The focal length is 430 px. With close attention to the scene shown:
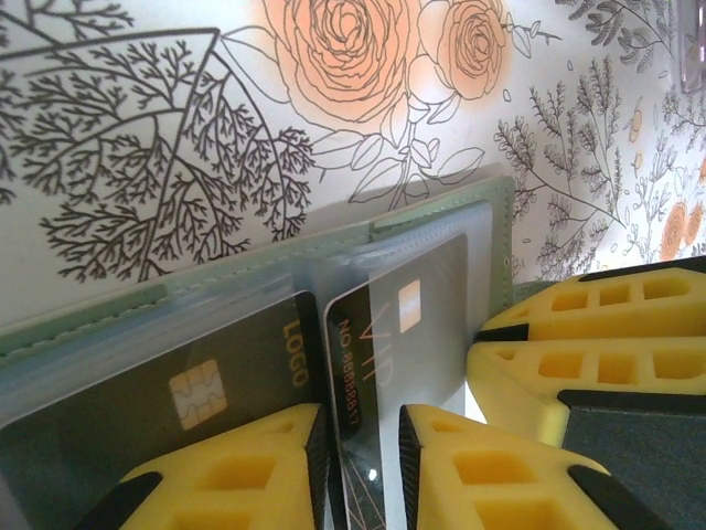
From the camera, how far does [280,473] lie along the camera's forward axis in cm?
6.3

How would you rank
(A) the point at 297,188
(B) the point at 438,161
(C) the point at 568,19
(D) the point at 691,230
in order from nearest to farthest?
(A) the point at 297,188, (B) the point at 438,161, (C) the point at 568,19, (D) the point at 691,230

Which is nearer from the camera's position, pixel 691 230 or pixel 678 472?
pixel 678 472

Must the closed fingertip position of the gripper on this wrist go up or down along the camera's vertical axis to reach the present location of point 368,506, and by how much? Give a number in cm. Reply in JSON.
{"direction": "down", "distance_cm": 2.6}

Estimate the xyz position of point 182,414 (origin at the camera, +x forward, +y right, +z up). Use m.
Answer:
(0.075, -0.031, -0.026)

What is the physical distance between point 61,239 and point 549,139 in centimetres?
14.4

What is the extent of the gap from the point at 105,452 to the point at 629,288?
130 millimetres

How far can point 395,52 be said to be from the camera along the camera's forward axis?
0.318 feet

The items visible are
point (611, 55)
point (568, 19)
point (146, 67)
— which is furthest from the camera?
point (611, 55)

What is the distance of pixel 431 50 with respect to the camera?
10.3 cm

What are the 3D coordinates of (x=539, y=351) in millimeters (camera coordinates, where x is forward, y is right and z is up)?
(111, 48, -22)

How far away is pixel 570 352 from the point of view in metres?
0.106

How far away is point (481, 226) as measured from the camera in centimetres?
12.3

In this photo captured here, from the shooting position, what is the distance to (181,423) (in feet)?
0.248

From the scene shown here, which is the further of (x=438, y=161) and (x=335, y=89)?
(x=438, y=161)

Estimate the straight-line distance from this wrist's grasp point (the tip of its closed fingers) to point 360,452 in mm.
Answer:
11

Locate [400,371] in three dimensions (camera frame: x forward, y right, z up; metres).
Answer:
(0.106, 0.011, -0.026)

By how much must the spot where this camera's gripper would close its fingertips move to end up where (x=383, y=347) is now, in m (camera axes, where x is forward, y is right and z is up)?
(0.005, 0.004, 0.016)

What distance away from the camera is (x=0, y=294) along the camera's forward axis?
0.062 m

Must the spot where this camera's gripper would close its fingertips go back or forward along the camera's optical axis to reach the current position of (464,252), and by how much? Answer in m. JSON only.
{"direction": "forward", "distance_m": 0.025}

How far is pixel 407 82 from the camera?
0.331 ft

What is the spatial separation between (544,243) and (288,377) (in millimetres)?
115

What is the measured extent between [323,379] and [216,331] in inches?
1.09

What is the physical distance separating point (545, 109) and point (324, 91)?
0.289ft

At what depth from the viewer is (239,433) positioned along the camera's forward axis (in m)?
0.076

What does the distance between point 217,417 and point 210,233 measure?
0.034 metres

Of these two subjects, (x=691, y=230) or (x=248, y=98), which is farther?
(x=691, y=230)
